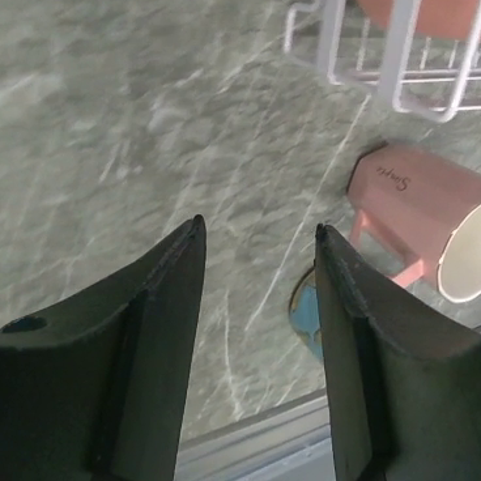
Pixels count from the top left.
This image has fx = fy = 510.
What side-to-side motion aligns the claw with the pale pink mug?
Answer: Right 0.096 m
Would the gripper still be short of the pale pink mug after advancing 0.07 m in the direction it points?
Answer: Yes
